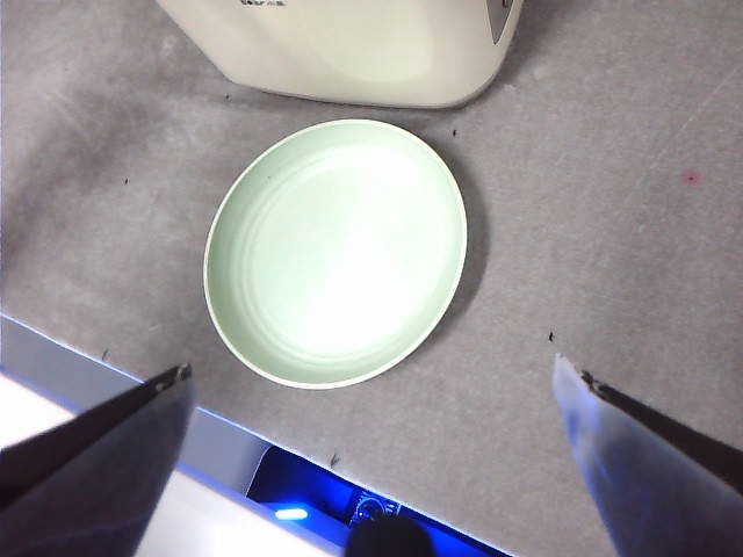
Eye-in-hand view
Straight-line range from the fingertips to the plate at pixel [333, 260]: 25.4 cm.
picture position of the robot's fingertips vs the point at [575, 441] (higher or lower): Higher.
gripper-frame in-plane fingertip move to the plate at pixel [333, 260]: Left: 3.4 cm, then down: 5.5 cm.
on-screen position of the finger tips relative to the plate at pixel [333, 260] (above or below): Below.
